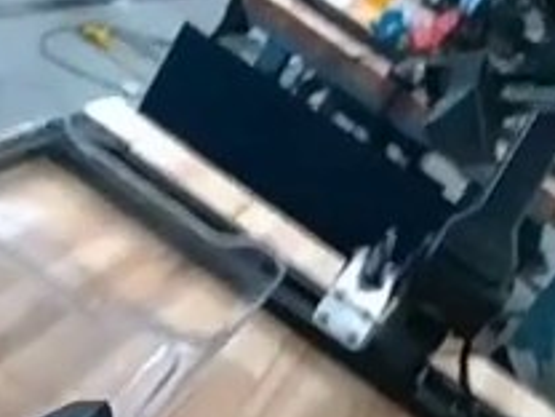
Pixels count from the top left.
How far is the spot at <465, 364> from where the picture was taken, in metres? Roughly 0.794 m from the viewpoint.
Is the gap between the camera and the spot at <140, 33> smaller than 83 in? no
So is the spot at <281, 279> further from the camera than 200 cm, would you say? no
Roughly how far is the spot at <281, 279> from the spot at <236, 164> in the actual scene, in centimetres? 108.6 cm or so.
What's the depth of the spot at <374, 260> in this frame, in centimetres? Looks like 90.6 cm.
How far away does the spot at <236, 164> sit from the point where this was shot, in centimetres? About 187.0 cm.
